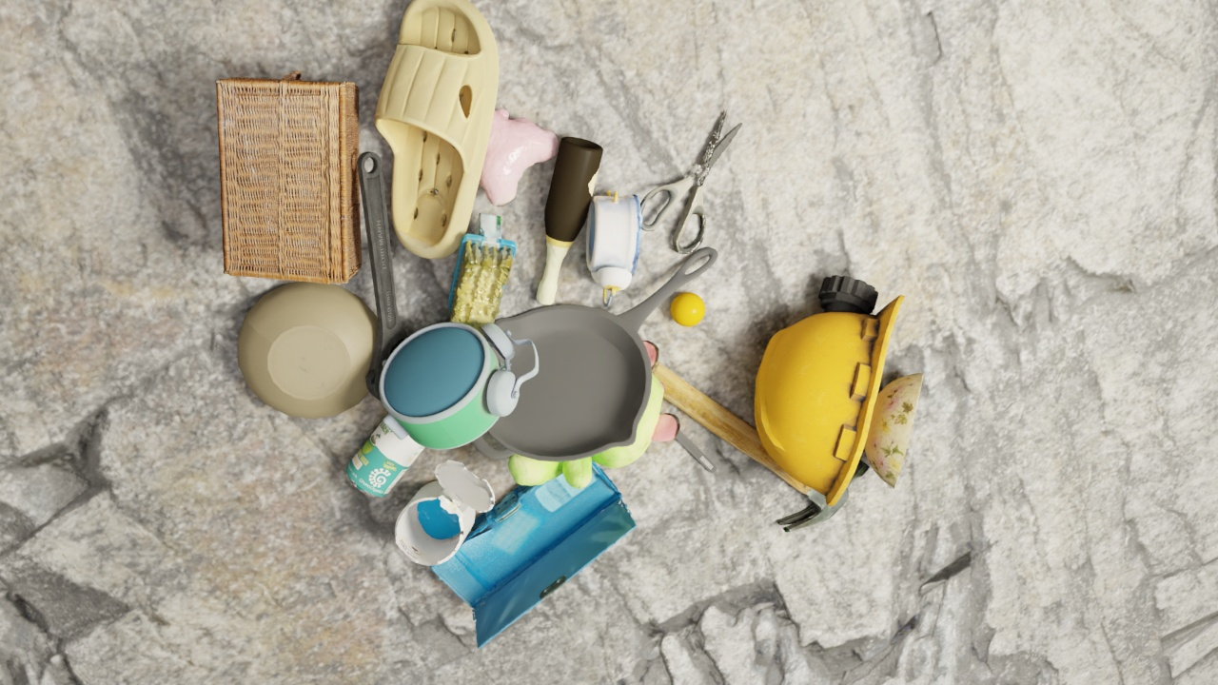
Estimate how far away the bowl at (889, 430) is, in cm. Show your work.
Edge pixels: (917, 373), (890, 486)
Actual size across the view ≈ 14.4 cm
Apparent size = sqrt((917 - 890)^2 + (486 - 373)^2) = 116 px
Focal length ≈ 870 px
Depth = focal length * actual size / apparent size = 870 * 14.4 / 116 = 108.0 cm
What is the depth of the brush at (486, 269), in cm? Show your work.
Edge pixels: (497, 215), (466, 324)
Actual size across the view ≈ 12.1 cm
Apparent size = sqrt((497 - 466)^2 + (324 - 215)^2) = 113 px
Depth = focal length * actual size / apparent size = 870 * 12.1 / 113 = 93.2 cm
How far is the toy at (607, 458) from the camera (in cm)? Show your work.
Edge pixels: (516, 483), (664, 389)
Actual size across the view ≈ 19.6 cm
Apparent size = sqrt((664 - 516)^2 + (483 - 389)^2) = 175 px
Depth = focal length * actual size / apparent size = 870 * 19.6 / 175 = 97.4 cm
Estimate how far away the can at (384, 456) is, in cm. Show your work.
Edge pixels: (405, 431), (357, 489)
Actual size across the view ≈ 8.4 cm
Apparent size = sqrt((405 - 357)^2 + (489 - 431)^2) = 75 px
Depth = focal length * actual size / apparent size = 870 * 8.4 / 75 = 97.4 cm
